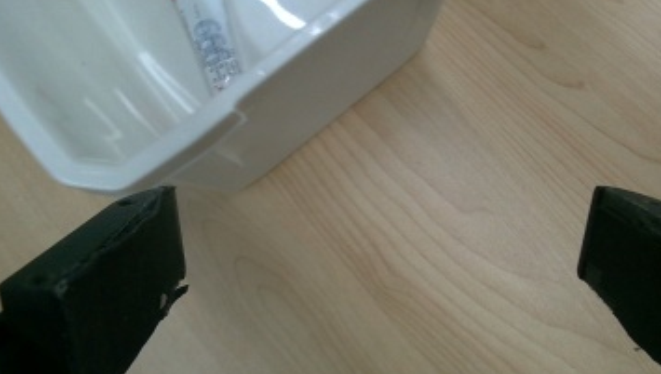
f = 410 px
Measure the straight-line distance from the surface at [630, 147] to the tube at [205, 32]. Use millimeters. Straight line: 263 millimeters.
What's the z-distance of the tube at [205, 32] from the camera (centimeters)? 25.1 centimeters from the camera.
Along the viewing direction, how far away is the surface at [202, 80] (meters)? Looks like 0.248 meters.
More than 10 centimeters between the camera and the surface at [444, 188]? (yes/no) Yes
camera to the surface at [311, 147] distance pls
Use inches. About 9.4 inches from the camera.
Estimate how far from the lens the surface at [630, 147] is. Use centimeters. It's roughly 22.7 centimeters from the lens.
